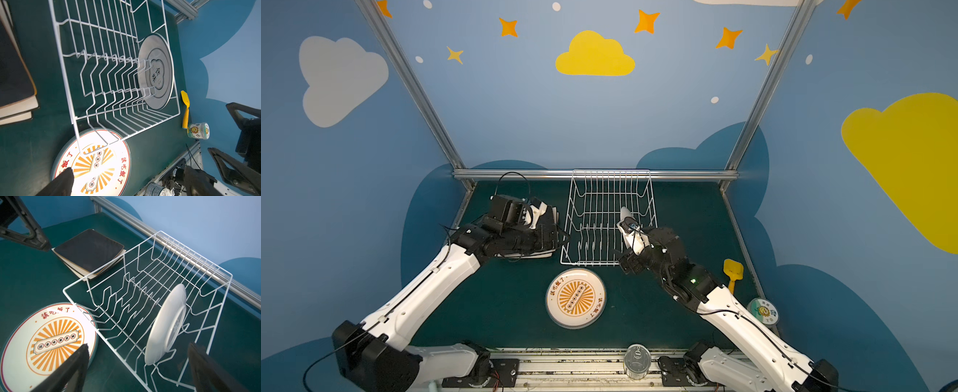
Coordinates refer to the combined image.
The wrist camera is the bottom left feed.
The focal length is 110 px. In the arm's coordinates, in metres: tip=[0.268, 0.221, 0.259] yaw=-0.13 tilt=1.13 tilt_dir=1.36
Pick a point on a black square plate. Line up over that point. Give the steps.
Black square plate: pixel (88, 250)
Going straight down, the gripper lands at: (118, 366)
Gap right in the picture ≈ -0.156 m
Gap up in the picture ≈ 0.366 m
Picture right, in the arm's axes = (cos(yaw), sin(yaw)) = (cos(-0.13), sin(-0.13)) = (0.992, -0.130)
Picture up, in the arm's axes = (-sin(yaw), cos(yaw)) = (0.130, 0.992)
Move = gap right × picture right + gap up × picture up = -0.156 × (0.992, -0.130) + 0.366 × (0.130, 0.992) = (-0.107, 0.383) m
Goal = tip + move = (0.268, 0.221) + (-0.107, 0.383) = (0.161, 0.604) m
Distance to move = √((-0.107)² + 0.383²) = 0.398 m
Already lined up (within 0.02 m)? 0.398 ≥ 0.02, so no
